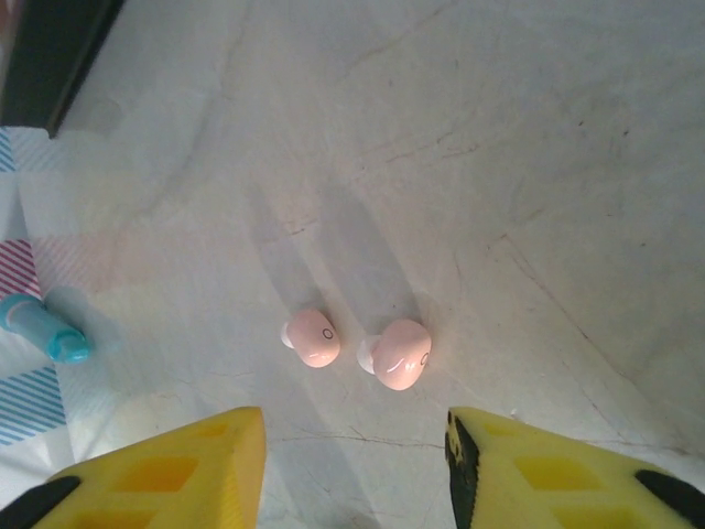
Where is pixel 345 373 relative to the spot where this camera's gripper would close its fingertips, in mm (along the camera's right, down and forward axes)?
(-2, 4, 66)

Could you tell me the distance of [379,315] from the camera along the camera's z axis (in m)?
0.143

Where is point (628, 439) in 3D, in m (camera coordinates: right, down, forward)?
(0.063, 0.039, 0.096)

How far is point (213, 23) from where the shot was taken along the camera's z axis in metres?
0.181

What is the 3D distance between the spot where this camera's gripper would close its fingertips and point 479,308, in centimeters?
4.8

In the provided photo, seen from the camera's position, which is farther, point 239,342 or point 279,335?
point 239,342

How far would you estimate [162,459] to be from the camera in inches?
2.76

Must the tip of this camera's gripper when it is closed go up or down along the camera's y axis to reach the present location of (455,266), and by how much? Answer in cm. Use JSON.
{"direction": "up", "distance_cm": 3.5}

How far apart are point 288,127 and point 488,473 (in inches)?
5.20

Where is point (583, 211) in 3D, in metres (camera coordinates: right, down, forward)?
(0.052, -0.012, 0.095)

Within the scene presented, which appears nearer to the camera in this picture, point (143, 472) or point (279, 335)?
point (143, 472)

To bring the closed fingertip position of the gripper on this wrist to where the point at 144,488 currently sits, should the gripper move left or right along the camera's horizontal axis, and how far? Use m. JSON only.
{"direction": "left", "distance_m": 0.035}

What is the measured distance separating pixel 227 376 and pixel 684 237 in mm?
199

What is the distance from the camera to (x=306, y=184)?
157 millimetres

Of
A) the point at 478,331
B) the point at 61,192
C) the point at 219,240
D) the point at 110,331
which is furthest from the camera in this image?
the point at 61,192

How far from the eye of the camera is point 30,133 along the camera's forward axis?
16.97 inches

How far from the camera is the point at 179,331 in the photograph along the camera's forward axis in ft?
0.842

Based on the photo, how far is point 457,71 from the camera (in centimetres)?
11.0

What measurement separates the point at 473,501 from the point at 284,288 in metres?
0.118

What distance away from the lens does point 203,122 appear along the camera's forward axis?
0.654ft

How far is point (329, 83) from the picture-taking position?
0.141 m

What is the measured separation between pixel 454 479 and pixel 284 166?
12.0 cm

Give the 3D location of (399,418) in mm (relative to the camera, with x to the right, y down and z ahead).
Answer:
(17, 51, 144)

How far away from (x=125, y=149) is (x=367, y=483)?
23.8 centimetres

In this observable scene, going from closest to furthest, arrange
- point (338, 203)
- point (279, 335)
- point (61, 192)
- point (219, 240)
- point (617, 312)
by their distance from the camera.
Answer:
point (617, 312), point (338, 203), point (279, 335), point (219, 240), point (61, 192)

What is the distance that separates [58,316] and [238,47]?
0.433 m

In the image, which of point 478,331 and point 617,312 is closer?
point 617,312
